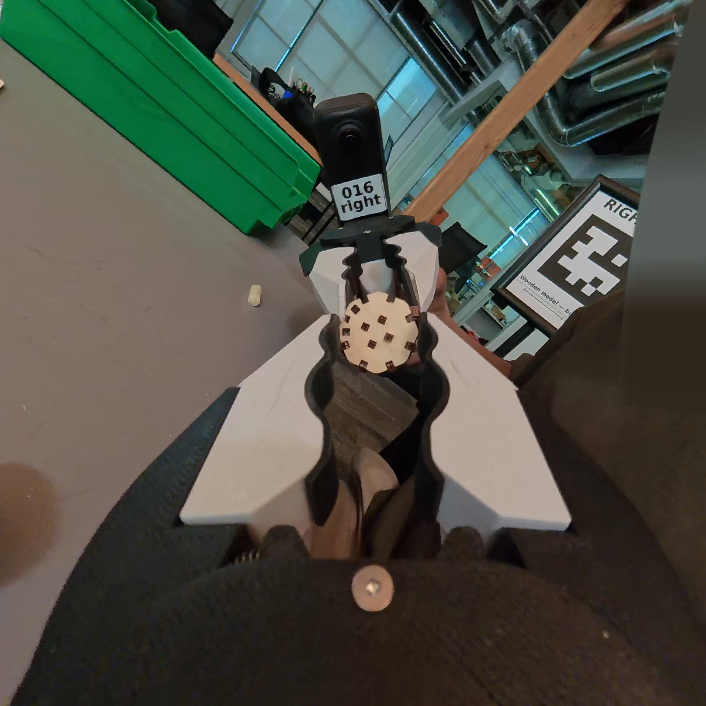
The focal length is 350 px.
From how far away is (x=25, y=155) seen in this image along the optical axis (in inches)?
9.57

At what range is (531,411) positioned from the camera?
0.083 meters

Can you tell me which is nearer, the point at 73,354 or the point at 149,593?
the point at 149,593

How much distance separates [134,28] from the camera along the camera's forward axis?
32.7 centimetres

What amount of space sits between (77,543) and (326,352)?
0.325 feet

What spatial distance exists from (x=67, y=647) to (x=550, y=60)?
319.4cm

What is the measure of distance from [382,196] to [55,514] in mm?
257

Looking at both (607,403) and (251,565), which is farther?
(607,403)

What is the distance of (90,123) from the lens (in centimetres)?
34.7

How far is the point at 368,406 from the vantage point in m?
2.013

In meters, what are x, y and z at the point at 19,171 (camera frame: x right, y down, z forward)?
(-0.199, -0.110, 0.230)

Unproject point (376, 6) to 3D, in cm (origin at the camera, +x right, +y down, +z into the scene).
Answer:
(38.0, -480.5, 483.2)

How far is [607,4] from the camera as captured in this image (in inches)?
80.20

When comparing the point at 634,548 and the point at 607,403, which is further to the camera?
the point at 607,403

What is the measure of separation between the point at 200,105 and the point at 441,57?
5980 mm

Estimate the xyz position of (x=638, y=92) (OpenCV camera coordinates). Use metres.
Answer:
(2.232, -2.013, 2.531)

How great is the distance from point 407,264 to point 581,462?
0.127 meters

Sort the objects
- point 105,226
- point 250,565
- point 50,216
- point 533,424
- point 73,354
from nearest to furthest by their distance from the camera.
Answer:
point 250,565 < point 533,424 < point 73,354 < point 50,216 < point 105,226

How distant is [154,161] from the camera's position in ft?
1.259

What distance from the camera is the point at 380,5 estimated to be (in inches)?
186.39

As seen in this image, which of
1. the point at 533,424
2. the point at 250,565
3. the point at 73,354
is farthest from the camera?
the point at 73,354

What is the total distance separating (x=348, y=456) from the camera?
60.21 inches
